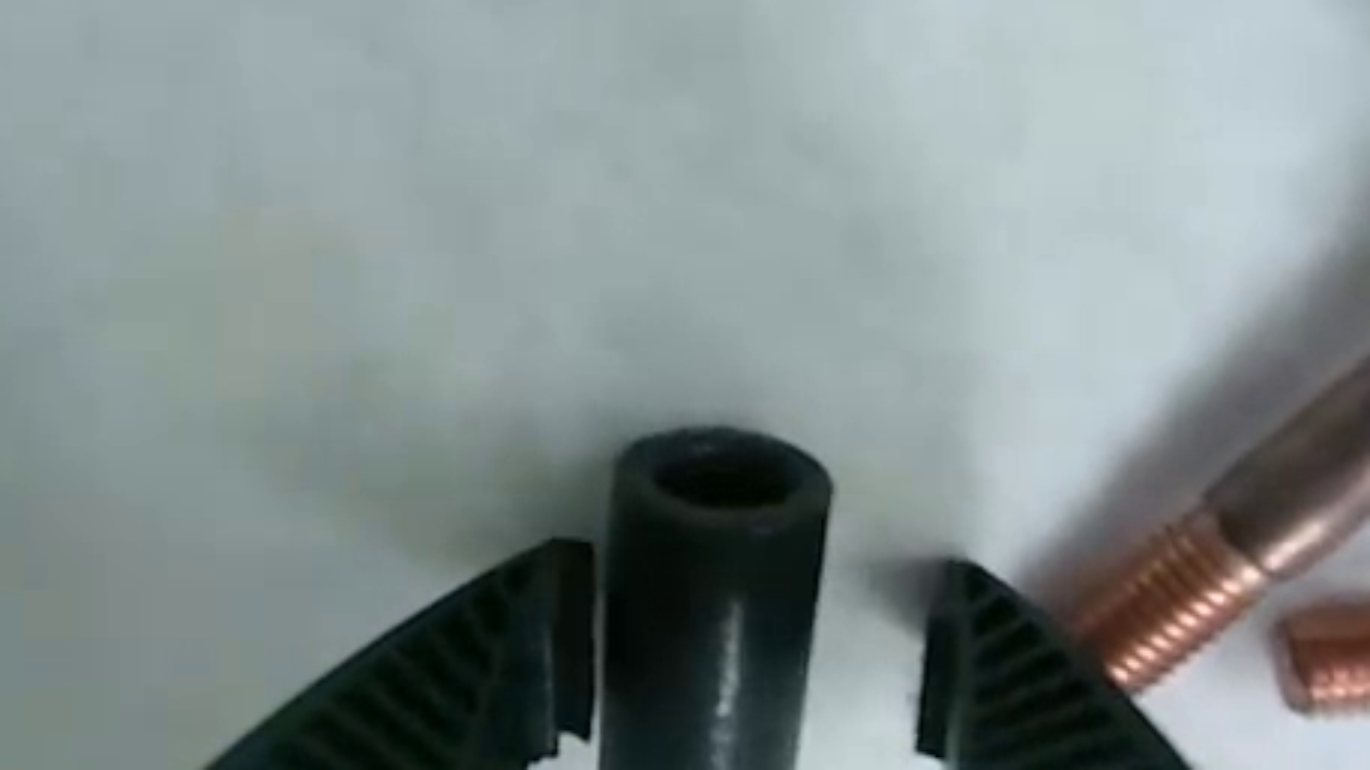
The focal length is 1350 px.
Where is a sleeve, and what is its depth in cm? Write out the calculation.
Position in the image: (717, 639)
Edge pixels: (604, 633), (807, 659)
Apparent size = √((807 − 604)² + (659 − 633)²) = 205 px
Physical size ≈ 1.9 cm
Distance from the camera = focal length × physical size / apparent size = 1350 × 1.9 / 205 = 12.5 cm
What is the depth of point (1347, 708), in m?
0.129
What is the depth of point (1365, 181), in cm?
11.4
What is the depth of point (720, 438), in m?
0.126
